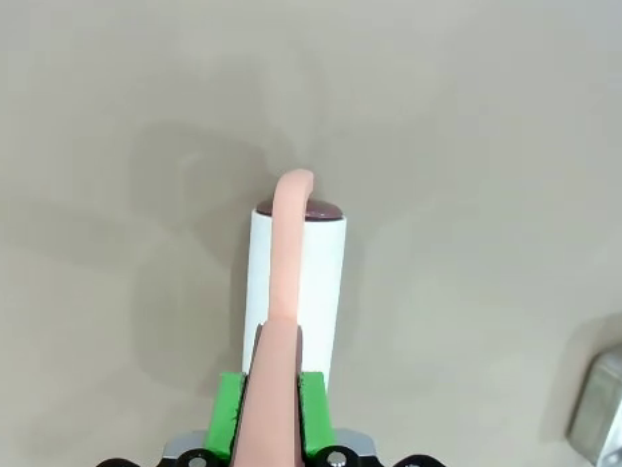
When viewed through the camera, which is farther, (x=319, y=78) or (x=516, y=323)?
(x=516, y=323)

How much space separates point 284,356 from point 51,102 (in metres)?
0.150

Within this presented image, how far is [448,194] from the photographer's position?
11.45 inches

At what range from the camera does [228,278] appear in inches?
9.55

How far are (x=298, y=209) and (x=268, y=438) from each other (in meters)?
0.091

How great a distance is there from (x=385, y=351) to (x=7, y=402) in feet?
0.731

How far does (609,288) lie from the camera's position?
0.402 m

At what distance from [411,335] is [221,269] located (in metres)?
0.134

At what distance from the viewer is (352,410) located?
0.973 feet

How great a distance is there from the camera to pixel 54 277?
20.5cm

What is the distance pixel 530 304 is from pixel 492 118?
14.8 centimetres

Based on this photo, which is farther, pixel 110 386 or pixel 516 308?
pixel 516 308

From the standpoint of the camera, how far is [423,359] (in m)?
0.311

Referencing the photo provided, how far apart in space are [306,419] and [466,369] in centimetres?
24.5

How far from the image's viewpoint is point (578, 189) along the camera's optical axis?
1.144 ft

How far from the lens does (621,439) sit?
1.464ft

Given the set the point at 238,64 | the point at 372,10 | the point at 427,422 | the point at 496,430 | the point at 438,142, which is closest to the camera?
the point at 238,64

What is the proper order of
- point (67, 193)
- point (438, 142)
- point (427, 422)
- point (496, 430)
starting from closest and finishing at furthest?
point (67, 193) → point (438, 142) → point (427, 422) → point (496, 430)

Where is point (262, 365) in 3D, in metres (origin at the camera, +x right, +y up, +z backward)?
(-0.014, -0.040, -0.143)

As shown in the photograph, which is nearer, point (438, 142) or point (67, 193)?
point (67, 193)

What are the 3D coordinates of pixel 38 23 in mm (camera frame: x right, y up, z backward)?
(-118, 96, -178)

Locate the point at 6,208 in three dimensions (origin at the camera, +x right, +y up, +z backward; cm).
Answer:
(-13.7, 1.4, -19.0)

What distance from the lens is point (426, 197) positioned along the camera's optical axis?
0.284m
